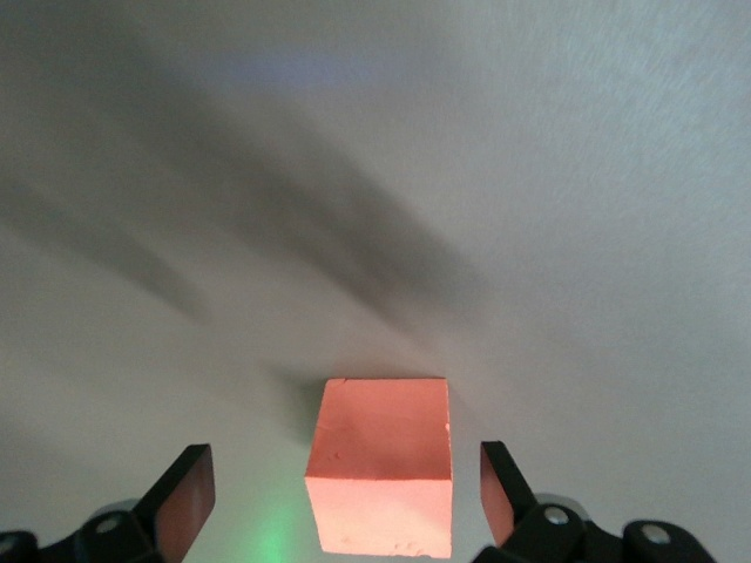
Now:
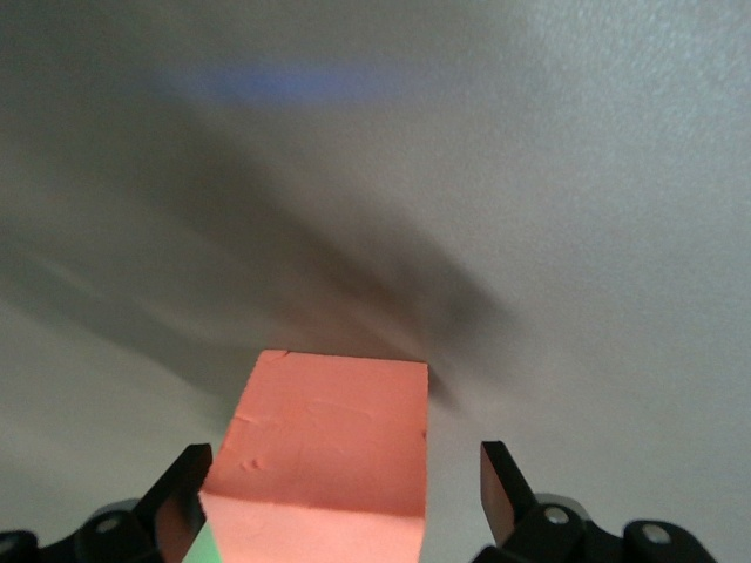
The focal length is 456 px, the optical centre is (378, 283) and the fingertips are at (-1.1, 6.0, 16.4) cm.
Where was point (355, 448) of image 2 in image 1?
[402, 441]
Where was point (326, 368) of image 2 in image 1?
[375, 389]
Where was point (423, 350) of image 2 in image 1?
[441, 366]
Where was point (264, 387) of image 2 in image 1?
[333, 405]
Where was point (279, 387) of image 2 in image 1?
[344, 404]
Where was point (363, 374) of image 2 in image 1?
[405, 390]
